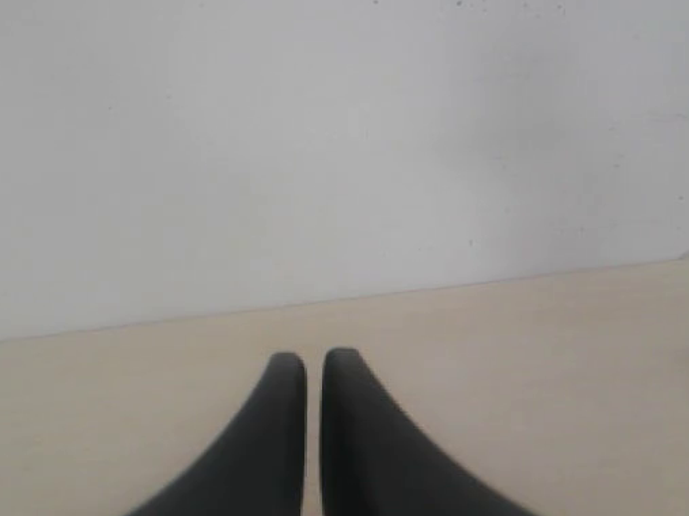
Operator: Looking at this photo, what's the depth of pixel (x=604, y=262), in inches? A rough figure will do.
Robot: 28 inches
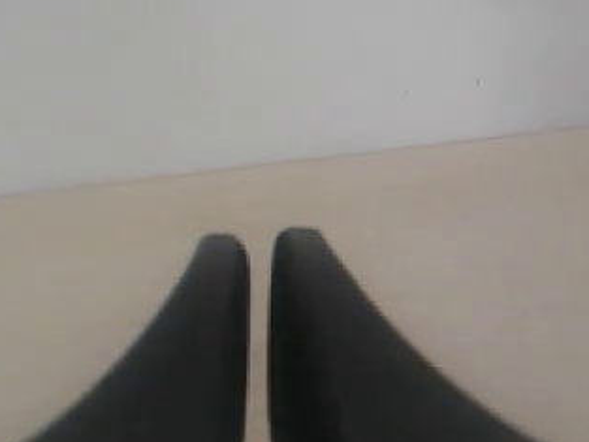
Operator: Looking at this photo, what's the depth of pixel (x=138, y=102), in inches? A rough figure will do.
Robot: 27 inches
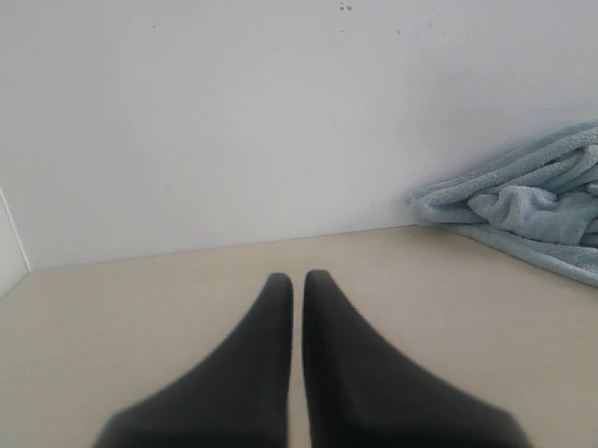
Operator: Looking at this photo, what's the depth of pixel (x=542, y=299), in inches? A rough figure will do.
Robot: 19 inches
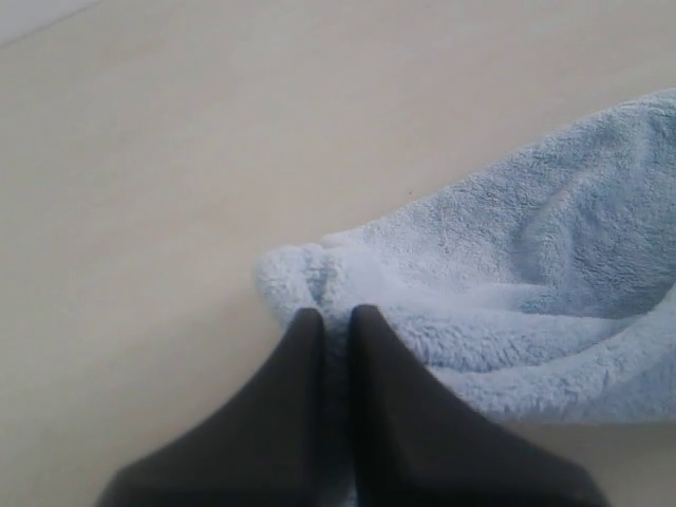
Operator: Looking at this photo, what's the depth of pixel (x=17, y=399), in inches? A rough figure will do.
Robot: 15 inches
